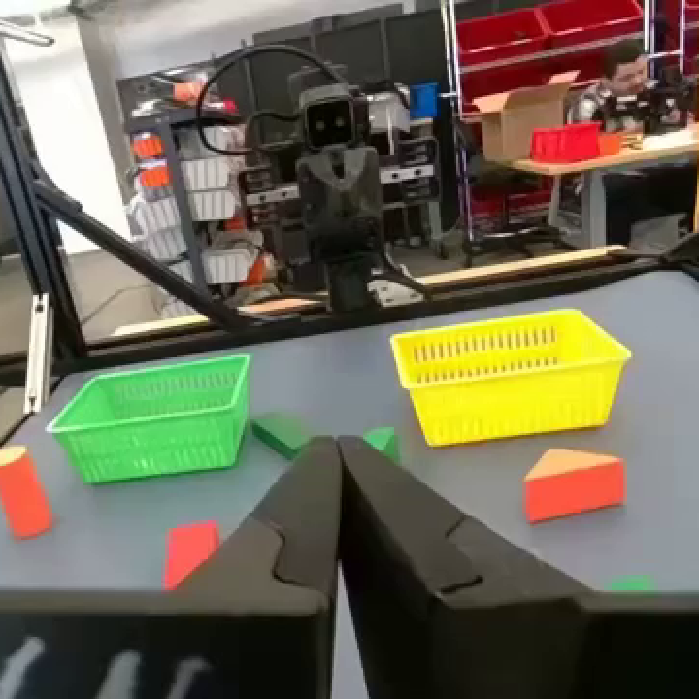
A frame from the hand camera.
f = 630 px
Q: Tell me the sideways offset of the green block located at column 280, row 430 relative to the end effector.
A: left 0.4cm
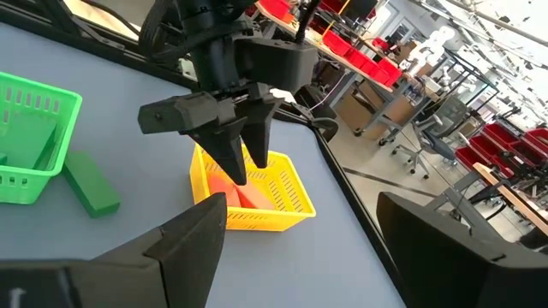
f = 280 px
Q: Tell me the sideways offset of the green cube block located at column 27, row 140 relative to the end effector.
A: left 23.7cm
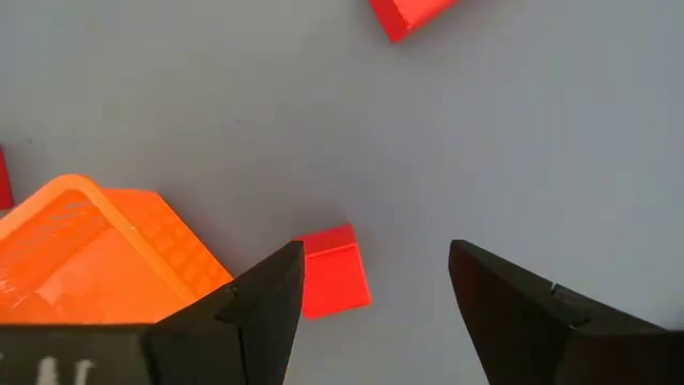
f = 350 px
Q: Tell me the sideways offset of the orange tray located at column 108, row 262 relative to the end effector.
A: left 12.3cm
